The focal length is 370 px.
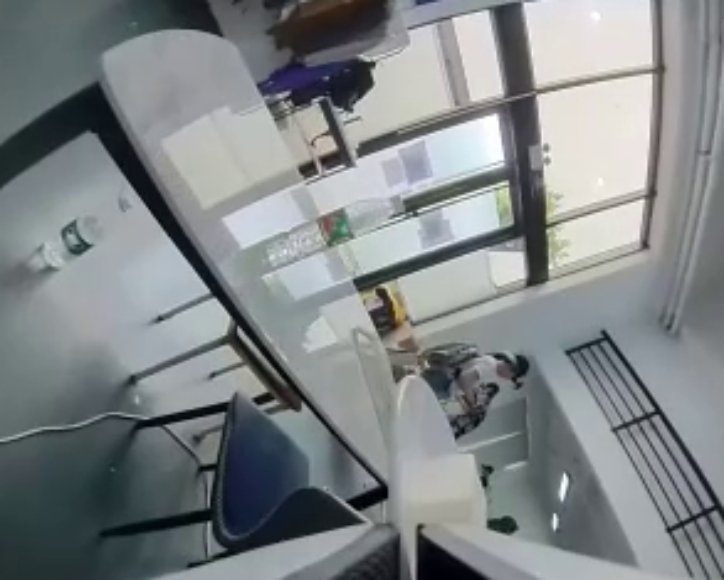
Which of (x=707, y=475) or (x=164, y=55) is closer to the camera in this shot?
(x=164, y=55)

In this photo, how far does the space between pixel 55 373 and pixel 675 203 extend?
6375 millimetres

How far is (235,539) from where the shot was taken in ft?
2.07

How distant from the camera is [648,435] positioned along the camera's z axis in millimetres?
4073

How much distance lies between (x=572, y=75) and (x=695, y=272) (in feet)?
11.29

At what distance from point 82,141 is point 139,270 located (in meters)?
0.55

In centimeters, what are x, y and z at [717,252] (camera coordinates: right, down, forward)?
(528.8, -73.2, 421.9)

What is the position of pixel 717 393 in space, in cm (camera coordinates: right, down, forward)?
(530.5, 141.8, 400.7)

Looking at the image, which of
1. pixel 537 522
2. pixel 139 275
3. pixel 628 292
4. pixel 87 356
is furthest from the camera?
pixel 537 522

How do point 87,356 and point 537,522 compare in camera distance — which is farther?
point 537,522

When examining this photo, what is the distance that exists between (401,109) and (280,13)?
1.63 m

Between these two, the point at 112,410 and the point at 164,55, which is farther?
the point at 112,410

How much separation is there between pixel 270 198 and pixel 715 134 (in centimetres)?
526.5

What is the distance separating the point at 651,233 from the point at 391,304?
4.21m

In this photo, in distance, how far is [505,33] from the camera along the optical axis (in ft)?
11.12

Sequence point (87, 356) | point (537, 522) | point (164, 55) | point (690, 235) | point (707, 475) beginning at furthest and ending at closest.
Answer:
point (537, 522) > point (690, 235) > point (707, 475) > point (87, 356) > point (164, 55)

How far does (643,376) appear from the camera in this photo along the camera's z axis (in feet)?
15.50

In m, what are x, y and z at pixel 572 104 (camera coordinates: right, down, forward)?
(2.408, -2.266, 3.846)

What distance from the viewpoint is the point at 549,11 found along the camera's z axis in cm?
325.2

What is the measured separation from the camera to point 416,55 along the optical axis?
3527 millimetres

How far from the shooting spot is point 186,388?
1386 millimetres

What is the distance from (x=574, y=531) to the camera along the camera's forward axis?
17.124 ft

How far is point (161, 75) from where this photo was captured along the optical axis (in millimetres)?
463
